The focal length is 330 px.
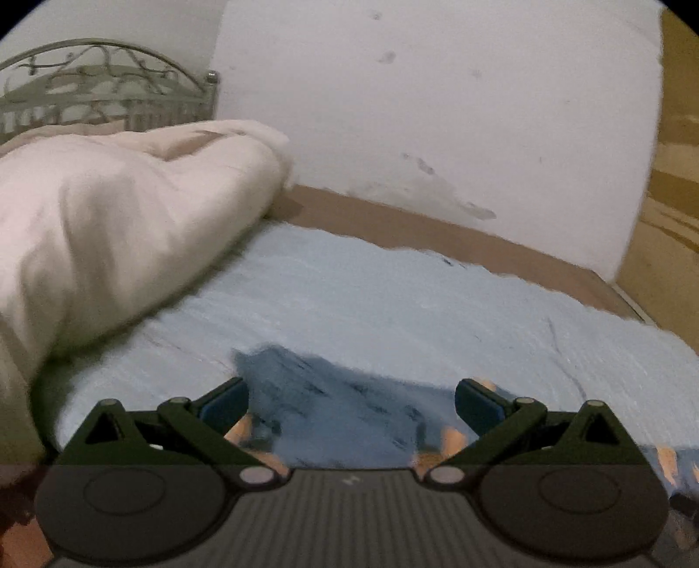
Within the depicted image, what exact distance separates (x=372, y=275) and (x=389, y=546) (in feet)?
1.691

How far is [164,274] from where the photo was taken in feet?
1.086

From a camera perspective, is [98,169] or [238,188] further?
[238,188]

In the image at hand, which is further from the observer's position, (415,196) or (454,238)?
(415,196)

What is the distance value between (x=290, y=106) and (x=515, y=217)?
3.932 feet

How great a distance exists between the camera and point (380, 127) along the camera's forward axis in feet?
4.313

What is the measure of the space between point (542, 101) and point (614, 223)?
67.6cm

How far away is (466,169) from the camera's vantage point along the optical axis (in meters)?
1.296

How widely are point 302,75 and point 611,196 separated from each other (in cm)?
160.4

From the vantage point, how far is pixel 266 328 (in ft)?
1.192

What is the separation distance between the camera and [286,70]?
4.191 feet

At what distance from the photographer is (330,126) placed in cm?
136.5

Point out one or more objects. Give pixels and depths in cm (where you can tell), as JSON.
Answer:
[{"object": "metal headboard", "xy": [104, 83]}, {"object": "pants", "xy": [341, 401], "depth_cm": 26.5}, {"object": "bulky cream duvet", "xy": [122, 227], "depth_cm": 27.4}]

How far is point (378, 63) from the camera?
1177 mm

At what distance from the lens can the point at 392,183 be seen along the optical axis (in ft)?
4.636

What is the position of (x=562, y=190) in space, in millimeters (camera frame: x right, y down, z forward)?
(942, -513, 1203)

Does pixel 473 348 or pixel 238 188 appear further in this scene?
pixel 238 188

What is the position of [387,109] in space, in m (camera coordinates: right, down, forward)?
(0.142, -0.867, 1.269)
